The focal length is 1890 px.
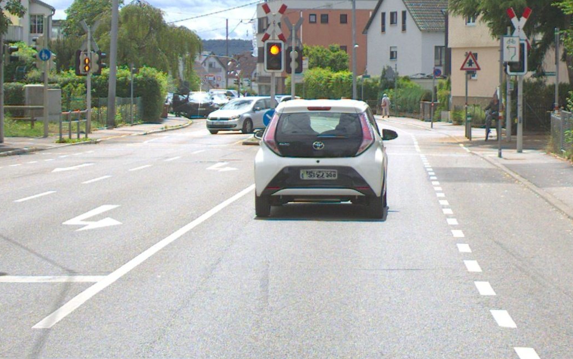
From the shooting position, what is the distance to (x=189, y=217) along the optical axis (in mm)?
23410

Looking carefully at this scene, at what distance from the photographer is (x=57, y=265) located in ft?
55.4

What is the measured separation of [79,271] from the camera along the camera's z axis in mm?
16355

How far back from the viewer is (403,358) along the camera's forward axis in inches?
439

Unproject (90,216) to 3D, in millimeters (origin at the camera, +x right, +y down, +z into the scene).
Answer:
(-2423, 460, 23390)

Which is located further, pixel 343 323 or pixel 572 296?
pixel 572 296

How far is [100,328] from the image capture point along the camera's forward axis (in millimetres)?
12325

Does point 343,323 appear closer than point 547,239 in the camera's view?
Yes

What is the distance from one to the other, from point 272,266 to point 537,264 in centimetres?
252

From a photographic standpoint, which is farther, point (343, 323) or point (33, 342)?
point (343, 323)

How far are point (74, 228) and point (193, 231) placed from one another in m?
1.61

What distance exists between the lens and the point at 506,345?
1178 centimetres

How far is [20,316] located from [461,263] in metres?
5.65

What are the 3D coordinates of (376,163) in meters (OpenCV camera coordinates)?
(1.09, -0.19, 22.84)

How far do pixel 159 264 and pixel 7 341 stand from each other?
5.49m

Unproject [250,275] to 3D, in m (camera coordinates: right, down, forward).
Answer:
(-0.31, 0.81, 16.00)

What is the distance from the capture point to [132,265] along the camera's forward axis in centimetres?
1678

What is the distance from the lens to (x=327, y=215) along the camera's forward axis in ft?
78.4

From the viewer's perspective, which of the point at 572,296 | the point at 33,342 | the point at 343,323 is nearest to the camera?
the point at 33,342

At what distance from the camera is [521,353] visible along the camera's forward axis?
11.5 metres

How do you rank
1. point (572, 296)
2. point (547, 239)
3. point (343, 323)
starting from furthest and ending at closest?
point (547, 239) > point (572, 296) > point (343, 323)

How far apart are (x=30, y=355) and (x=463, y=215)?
45.3 feet

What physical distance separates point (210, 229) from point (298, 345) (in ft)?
32.3
